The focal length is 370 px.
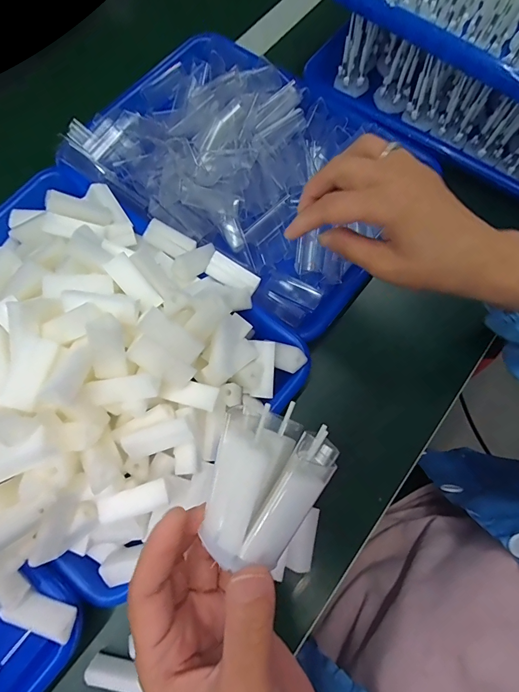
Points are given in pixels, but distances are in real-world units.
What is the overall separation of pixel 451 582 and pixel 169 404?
0.778 feet

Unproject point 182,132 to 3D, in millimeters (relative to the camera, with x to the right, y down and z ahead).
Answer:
(-75, -206, 353)

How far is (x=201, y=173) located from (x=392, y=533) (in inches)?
15.93

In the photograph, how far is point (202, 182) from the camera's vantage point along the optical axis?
351 mm

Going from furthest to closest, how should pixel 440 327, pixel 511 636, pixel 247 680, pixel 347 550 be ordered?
pixel 440 327
pixel 347 550
pixel 511 636
pixel 247 680

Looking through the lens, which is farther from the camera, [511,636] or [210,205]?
[210,205]

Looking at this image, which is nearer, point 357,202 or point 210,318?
point 357,202

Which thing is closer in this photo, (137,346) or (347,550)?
(137,346)

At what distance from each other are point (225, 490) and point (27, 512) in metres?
0.13

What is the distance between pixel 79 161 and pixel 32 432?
29.4 centimetres

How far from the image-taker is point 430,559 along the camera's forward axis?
29.7 cm

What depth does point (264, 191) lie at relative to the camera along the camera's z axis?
0.36 meters

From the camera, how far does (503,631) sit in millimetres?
211

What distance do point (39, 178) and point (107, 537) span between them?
335mm

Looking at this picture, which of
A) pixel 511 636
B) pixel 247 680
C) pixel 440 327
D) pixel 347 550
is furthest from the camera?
pixel 440 327

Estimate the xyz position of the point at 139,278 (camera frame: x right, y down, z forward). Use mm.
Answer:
(-88, -49, 268)

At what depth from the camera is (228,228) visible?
0.36m

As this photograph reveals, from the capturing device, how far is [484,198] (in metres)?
0.39

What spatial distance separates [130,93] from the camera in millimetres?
394

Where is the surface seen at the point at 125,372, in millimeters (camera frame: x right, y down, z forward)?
(-90, 18, 244)

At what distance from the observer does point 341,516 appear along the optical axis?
30.0cm

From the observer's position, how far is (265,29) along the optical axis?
0.67 metres

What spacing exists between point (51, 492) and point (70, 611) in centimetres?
9.5
